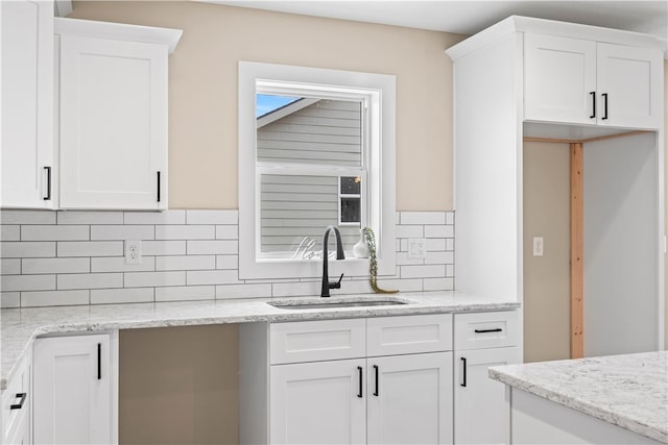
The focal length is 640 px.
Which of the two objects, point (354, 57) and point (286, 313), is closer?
point (286, 313)

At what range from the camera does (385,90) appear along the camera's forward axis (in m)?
3.72

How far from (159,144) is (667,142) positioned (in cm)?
329

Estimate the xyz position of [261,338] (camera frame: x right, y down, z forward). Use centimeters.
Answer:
(-33, 53, 292)

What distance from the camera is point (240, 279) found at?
3.41m

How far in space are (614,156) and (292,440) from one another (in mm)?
2576

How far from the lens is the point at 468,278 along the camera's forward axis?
375cm

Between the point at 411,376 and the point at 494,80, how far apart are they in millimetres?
1650

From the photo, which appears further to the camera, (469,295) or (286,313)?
(469,295)

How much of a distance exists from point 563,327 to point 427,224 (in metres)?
1.22

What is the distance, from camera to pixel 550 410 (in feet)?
5.06

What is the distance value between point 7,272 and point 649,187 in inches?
136

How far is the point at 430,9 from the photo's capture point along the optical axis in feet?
11.5

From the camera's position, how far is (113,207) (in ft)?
9.43

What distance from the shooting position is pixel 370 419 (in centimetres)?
298

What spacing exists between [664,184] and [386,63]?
1.79m

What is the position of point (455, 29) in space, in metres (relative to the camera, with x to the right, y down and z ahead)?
(0.73, -1.16, 3.83)

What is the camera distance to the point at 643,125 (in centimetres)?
355

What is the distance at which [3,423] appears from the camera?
1.72 meters

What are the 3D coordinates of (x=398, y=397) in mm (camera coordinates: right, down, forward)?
(307, 838, 3037)
